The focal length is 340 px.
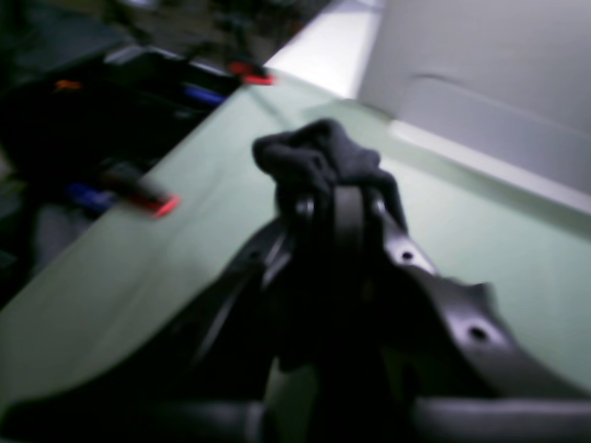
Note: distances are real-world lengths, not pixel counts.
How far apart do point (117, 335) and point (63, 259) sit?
4.47 inches

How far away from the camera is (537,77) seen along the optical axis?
19.62 inches

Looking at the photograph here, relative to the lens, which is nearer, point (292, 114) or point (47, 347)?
point (47, 347)

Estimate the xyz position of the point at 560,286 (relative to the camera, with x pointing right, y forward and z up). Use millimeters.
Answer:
(379, 437, -93)

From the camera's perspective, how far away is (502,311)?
0.401m

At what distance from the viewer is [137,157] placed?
85.7 cm

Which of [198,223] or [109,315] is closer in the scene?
[109,315]

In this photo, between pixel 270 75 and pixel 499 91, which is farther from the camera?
pixel 270 75

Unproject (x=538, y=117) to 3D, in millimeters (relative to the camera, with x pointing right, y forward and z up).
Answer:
(420, 534, 181)

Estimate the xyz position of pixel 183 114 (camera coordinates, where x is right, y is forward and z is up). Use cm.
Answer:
(-31.4, 99.0, 30.5)

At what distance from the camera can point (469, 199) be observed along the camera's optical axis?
1.754ft

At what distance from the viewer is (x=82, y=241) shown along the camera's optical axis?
1.330 ft

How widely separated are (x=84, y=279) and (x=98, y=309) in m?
0.042

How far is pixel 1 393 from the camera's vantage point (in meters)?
0.303

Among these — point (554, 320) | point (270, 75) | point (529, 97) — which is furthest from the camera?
point (270, 75)

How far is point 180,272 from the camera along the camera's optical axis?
394 mm

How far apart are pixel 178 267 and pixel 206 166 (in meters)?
0.175

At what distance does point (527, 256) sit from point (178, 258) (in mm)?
486

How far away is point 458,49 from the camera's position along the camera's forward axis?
0.522 metres

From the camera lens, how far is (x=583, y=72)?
466 millimetres

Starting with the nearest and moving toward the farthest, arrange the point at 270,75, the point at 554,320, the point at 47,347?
1. the point at 47,347
2. the point at 554,320
3. the point at 270,75

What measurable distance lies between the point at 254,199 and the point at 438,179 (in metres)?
0.316

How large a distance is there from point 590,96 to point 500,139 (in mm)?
143
